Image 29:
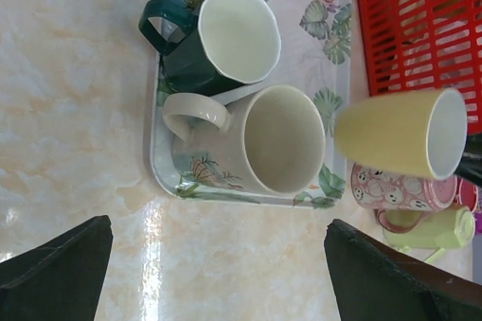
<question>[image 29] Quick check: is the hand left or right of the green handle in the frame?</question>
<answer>Right.</answer>
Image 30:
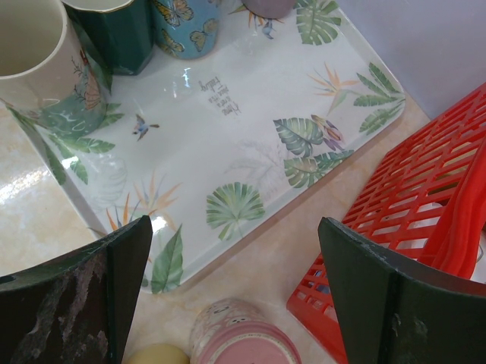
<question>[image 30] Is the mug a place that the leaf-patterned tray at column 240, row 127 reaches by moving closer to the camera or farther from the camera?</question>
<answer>Closer.</answer>
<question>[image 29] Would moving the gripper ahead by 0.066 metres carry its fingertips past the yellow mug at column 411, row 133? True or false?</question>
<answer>False.</answer>
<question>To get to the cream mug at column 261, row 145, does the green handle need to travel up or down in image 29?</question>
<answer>Down.</answer>
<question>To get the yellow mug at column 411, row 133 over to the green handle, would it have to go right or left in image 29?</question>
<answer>Left.</answer>
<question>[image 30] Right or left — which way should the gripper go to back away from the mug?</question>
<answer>Right.</answer>
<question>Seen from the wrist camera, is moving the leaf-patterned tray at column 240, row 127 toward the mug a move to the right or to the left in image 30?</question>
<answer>Left.</answer>
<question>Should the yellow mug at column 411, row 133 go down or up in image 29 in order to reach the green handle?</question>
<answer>Up.</answer>
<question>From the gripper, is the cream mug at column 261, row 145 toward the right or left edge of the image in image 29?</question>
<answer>Right.</answer>
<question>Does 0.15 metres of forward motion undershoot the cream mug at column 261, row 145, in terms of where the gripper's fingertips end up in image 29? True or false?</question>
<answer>True.</answer>
